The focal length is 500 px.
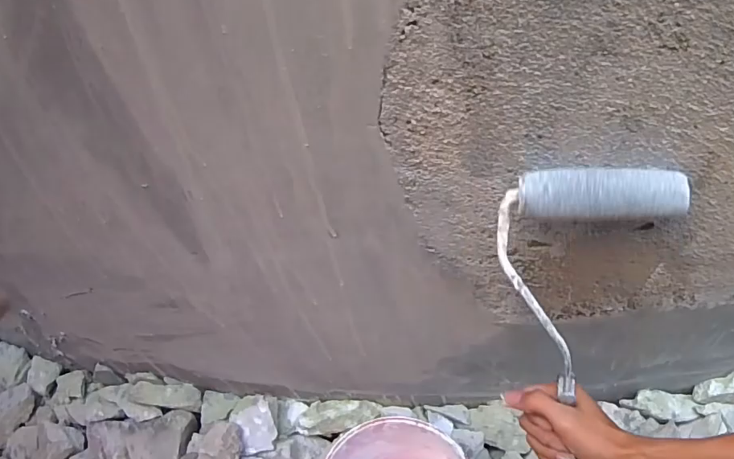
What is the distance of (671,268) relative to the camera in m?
0.381

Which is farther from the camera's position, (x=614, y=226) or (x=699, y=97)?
(x=614, y=226)

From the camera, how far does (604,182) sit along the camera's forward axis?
0.286 meters

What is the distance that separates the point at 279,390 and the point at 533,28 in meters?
0.622

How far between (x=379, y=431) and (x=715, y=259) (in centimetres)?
39.4

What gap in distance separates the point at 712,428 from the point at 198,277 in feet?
2.328

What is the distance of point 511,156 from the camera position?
1.010ft

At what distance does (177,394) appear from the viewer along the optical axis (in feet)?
2.332

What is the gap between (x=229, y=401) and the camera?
28.97 inches

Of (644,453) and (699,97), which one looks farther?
(644,453)

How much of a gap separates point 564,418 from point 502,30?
0.955 ft

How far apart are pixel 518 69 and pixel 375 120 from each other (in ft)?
0.304

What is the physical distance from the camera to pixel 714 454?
287mm

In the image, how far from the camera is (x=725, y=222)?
32.3 cm

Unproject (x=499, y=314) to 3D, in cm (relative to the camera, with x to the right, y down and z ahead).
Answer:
(12.7, 8.3, 46.6)

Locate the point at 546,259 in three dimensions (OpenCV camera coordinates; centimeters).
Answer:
(14.7, 2.5, 39.0)

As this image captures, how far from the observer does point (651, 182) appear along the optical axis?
0.912 feet

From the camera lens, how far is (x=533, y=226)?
14.13 inches

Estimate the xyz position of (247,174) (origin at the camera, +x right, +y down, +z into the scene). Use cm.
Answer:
(-8.9, -3.9, 35.3)

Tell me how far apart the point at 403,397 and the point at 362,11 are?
0.558 m
